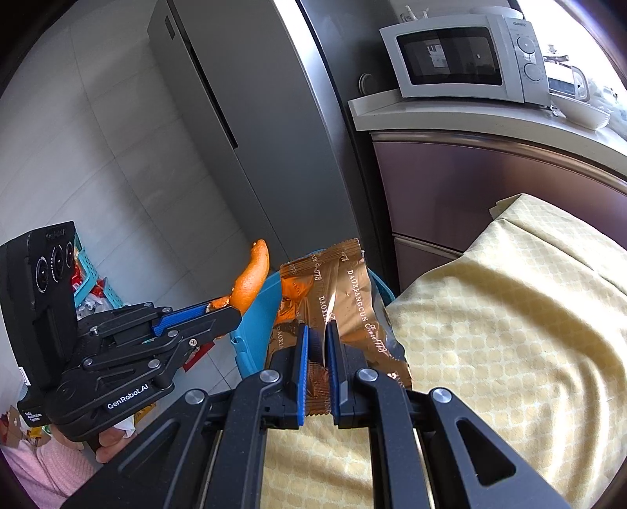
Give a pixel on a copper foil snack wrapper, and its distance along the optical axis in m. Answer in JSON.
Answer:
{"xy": [345, 289], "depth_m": 0.136}

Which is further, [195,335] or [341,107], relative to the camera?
[341,107]

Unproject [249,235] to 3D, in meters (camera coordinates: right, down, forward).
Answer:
(-0.394, -0.214, 1.390)

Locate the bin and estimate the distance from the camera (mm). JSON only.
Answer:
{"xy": [255, 325], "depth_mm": 365}

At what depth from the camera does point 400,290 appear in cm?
90.1

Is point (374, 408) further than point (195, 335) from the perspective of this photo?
No

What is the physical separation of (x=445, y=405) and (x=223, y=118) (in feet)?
3.325

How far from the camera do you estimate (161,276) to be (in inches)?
45.79

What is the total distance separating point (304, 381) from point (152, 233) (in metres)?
1.333

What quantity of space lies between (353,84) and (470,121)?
332 mm

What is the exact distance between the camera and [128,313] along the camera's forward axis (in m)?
0.145

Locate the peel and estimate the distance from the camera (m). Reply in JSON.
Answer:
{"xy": [250, 280], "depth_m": 0.168}

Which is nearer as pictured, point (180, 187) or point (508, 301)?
point (508, 301)

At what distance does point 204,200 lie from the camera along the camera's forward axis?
1208mm

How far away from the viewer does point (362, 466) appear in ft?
0.355

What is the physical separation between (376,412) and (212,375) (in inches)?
55.06

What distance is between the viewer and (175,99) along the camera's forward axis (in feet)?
2.733

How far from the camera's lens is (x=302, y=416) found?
6.6 centimetres

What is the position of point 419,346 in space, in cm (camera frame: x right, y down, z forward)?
(7.5, 5.4, 15.7)

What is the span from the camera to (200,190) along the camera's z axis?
1172 mm
